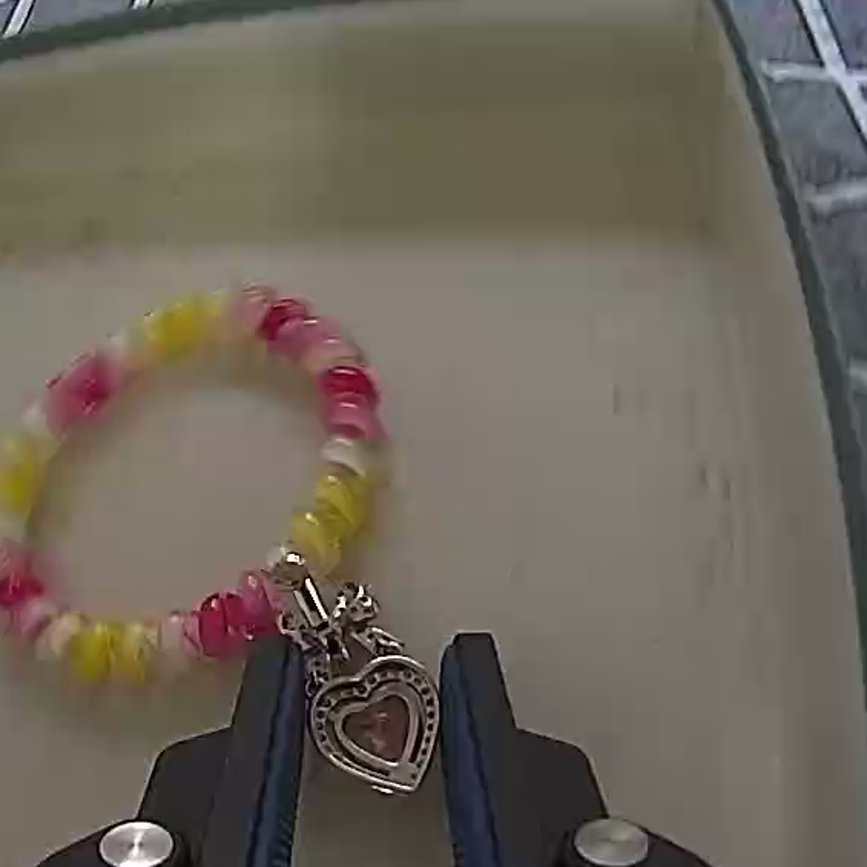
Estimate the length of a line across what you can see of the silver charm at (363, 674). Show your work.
Physical size ~ 3.0 cm
Edge pixels: (340, 592), (397, 793)
Size in pixels = sqrt((397 - 340)**2 + (793 - 592)**2) = 209 px
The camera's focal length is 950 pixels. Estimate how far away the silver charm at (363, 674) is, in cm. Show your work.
Distance = focal length * physical size / size in pixels = 950 * 3.0 / 209 = 13.6 cm
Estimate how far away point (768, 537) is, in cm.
13.3
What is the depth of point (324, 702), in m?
0.126
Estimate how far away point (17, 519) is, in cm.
15.5
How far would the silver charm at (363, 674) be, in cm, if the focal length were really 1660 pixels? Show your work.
Distance = focal length * physical size / size in pixels = 1660 * 3.0 / 209 = 23.8 cm
